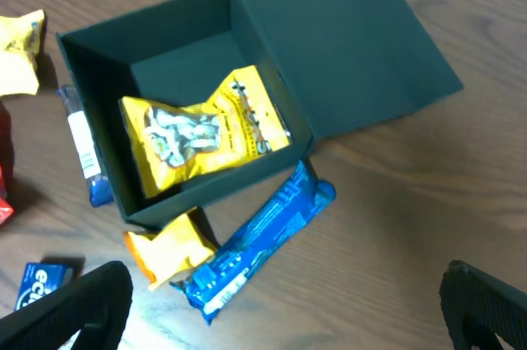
Operator: If I want the jaws centered on the small yellow packet @ 11,34 vertically in the wrist view, how far up or down do I go? In metres, please.
Robot: up by 0.058 metres
Operator: Is the gripper more to the left than the small yellow packet @ 11,34 is?
Robot: no
Operator: How far is it, along the gripper's heading, from the fingertips to the blue packet @ 306,194? In metres, please.
Robot: about 0.209 metres
Operator: How far does the arm still need to advance before the fingertips are even with the small yellow packet @ 11,34? In metres, please.
Robot: about 0.317 metres
Operator: Sideways, where's the blue packet @ 306,194 compared to the fingertips? In metres, please.
Robot: right by 0.023 metres
